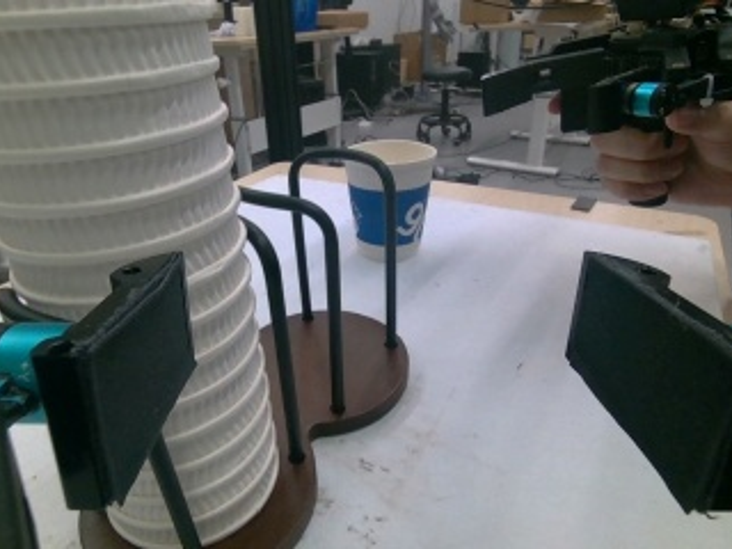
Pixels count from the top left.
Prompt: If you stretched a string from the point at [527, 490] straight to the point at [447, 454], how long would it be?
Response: 4.1 cm.

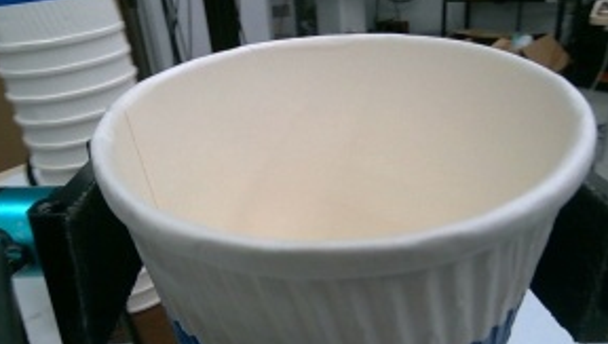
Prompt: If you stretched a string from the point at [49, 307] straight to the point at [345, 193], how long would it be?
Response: 33.9 cm.

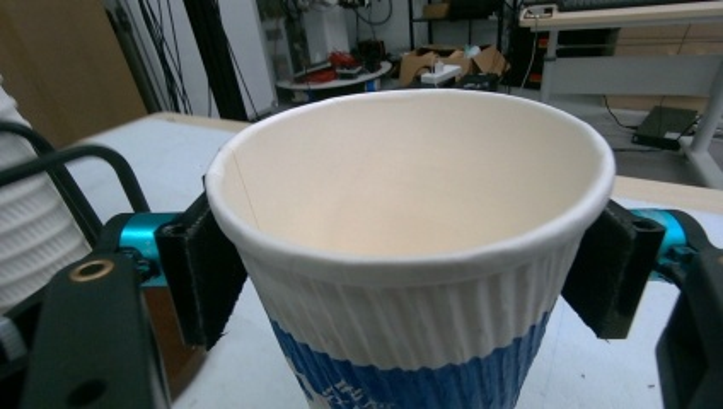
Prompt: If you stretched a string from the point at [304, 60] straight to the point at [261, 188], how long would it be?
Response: 318.2 cm.

